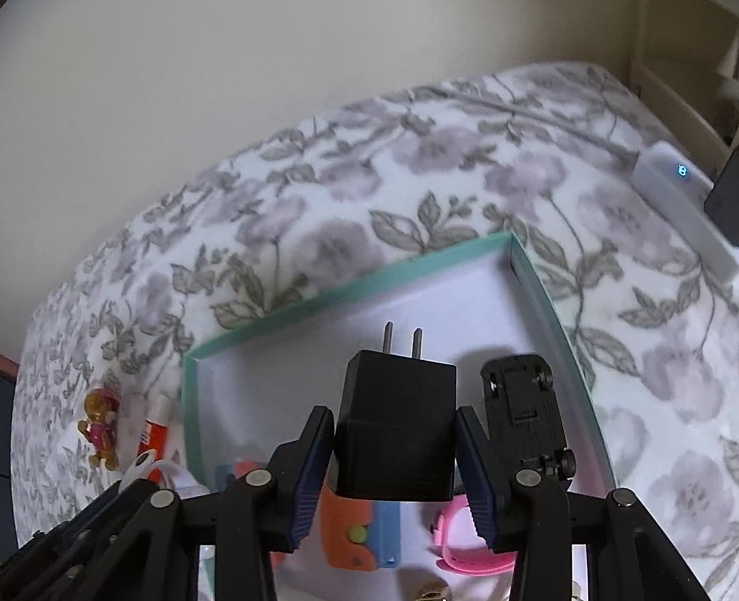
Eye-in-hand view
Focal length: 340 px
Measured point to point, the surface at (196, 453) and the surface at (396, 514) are 13.6 centimeters apart.
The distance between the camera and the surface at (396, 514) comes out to 14.0 centimeters.
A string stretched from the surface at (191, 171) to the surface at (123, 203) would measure 14.3 centimeters.
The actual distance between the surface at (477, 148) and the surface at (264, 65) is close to 25.2 centimeters.
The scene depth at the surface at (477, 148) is 24.7 centimeters.
